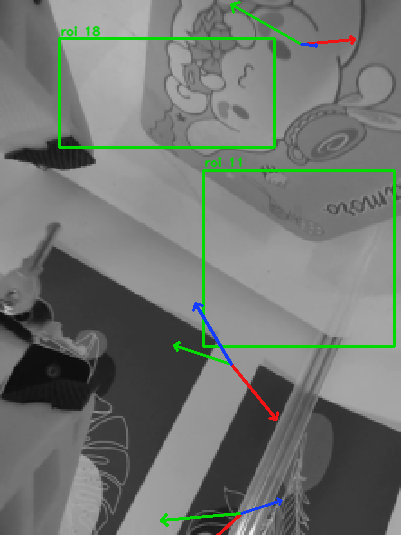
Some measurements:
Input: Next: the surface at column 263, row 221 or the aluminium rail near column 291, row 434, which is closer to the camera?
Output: Going with the surface at column 263, row 221.
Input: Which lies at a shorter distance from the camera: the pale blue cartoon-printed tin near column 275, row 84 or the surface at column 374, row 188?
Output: The pale blue cartoon-printed tin near column 275, row 84 is the nearer one.
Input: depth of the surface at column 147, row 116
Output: Estimated at 0.18 m.
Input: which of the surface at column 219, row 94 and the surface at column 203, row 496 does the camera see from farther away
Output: The surface at column 203, row 496 sits farther back.
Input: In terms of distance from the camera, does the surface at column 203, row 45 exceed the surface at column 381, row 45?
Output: yes
